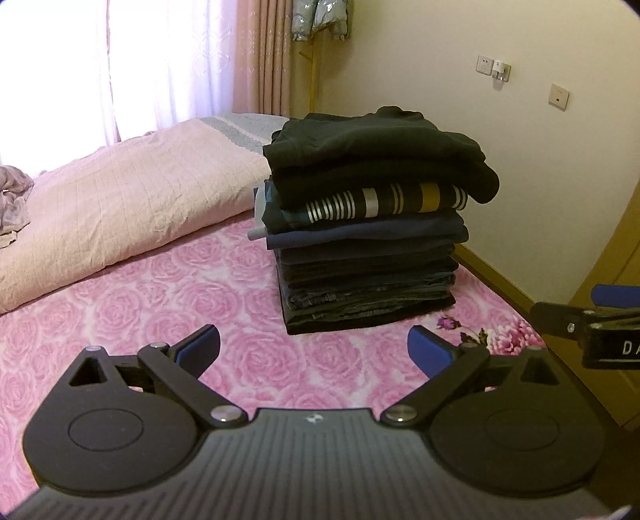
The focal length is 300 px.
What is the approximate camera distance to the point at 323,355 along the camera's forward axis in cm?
43.5

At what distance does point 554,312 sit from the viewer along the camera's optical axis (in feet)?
0.406

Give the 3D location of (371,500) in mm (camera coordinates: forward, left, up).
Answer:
(40, -9, -40)

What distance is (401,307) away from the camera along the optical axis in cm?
48.2

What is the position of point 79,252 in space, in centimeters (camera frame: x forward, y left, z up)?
(51.6, 52.6, 2.0)

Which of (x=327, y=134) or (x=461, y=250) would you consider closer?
(x=327, y=134)

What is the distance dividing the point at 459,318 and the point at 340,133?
367 millimetres

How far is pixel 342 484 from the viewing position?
0.044 metres

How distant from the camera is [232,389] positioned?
0.382 meters

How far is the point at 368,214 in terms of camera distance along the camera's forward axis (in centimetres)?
34.8

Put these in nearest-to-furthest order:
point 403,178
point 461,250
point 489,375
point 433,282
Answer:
point 489,375 → point 403,178 → point 433,282 → point 461,250

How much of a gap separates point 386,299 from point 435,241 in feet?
0.381

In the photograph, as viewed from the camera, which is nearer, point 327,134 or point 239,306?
point 327,134

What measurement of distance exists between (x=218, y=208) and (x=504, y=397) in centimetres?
68.1

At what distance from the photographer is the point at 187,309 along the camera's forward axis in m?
0.493

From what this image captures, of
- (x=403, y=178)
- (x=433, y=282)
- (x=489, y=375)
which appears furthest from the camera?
(x=433, y=282)

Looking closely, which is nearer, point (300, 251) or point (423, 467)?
point (423, 467)

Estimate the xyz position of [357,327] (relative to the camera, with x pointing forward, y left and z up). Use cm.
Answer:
(47.0, -6.0, -10.3)

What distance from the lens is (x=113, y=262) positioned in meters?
0.565

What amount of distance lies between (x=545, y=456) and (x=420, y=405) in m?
0.035

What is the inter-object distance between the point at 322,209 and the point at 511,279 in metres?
1.227

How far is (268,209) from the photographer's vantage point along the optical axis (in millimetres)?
354

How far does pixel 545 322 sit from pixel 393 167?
24.6 centimetres
